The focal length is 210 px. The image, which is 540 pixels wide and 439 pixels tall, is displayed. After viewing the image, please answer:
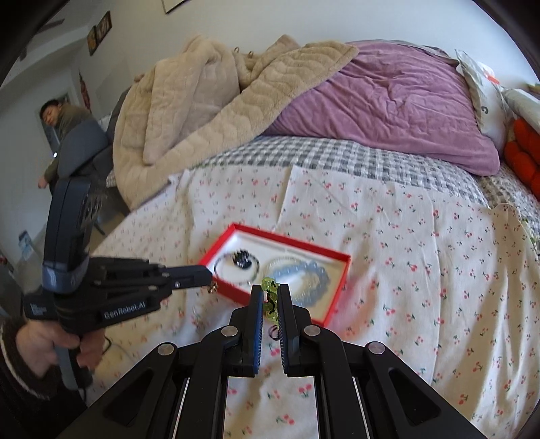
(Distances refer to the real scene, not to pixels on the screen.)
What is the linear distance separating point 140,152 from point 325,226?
0.812 m

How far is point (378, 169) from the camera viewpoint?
38.2 centimetres

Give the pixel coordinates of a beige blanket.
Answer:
[189, 111]

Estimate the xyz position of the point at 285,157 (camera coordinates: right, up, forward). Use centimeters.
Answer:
(3.3, 18.5, 45.5)

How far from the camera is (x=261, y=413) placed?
0.533 feet

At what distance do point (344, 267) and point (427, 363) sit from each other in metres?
0.167

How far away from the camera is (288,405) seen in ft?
0.544

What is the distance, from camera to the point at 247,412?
6.53 inches

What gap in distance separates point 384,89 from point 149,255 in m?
0.757

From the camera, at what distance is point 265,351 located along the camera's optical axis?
219 millimetres

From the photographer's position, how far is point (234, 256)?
0.950 ft

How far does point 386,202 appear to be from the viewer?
325 mm

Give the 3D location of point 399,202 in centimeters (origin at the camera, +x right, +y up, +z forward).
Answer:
(22.7, 6.2, 31.3)

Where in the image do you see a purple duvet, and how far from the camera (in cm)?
(388, 101), 43.2 cm

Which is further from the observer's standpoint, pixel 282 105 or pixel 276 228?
pixel 282 105

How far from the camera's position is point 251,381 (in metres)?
0.194

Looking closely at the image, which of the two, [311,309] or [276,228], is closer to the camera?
[311,309]

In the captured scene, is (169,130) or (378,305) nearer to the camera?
(378,305)

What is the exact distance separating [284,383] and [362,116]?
627mm

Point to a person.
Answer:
(57, 118)
